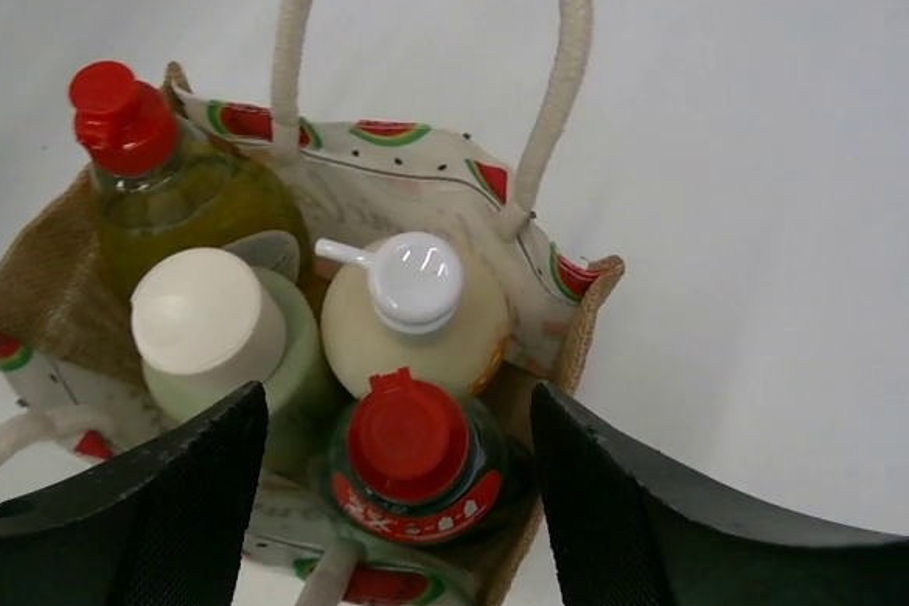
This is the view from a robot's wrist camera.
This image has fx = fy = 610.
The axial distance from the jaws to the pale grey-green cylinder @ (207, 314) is 5.0 centimetres.
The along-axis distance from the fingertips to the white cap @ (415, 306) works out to 4.3 centimetres.
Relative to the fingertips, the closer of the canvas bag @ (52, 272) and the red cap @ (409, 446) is the red cap.
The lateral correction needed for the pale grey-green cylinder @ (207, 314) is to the left.
